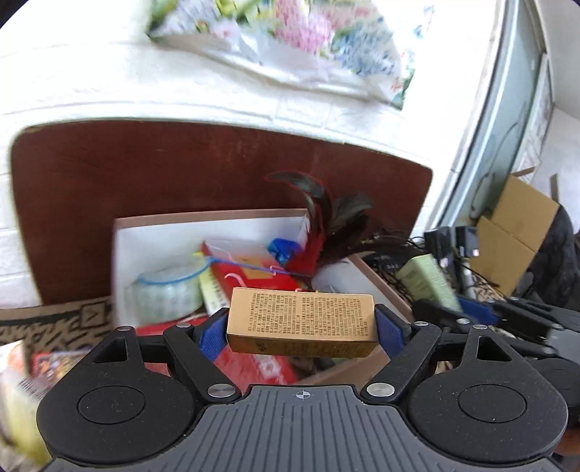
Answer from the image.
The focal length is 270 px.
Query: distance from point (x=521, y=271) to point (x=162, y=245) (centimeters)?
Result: 147.6
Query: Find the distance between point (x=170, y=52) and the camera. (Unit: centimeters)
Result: 23.6
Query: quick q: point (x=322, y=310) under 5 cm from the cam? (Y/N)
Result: N
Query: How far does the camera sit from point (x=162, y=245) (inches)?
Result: 13.6
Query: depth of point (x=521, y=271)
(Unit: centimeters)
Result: 102.4
